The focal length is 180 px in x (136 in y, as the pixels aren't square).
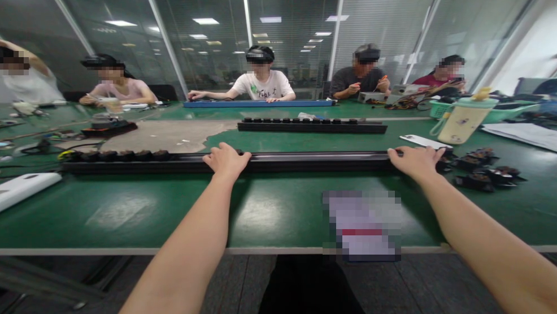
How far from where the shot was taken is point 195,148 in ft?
1.986

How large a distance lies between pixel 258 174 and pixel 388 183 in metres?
0.298

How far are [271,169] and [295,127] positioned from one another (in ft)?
1.230

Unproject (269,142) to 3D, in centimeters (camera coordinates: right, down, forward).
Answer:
(-3.2, -6.8, 63.9)

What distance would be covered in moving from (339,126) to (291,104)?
66.0 cm

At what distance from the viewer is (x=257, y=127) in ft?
2.542

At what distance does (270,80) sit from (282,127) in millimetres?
1135

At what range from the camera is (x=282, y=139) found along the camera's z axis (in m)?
0.671

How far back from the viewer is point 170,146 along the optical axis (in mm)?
620

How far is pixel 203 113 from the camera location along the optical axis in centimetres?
139.6

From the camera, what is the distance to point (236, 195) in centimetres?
37.2

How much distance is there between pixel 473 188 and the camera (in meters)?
0.362

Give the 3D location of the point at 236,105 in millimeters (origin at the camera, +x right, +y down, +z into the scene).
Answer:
(-307, -504, 1307)

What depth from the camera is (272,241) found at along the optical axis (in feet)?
0.850

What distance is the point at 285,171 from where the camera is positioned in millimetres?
447

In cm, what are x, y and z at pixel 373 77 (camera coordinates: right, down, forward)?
(88.0, -96.7, 160.6)

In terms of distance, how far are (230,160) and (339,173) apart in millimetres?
261
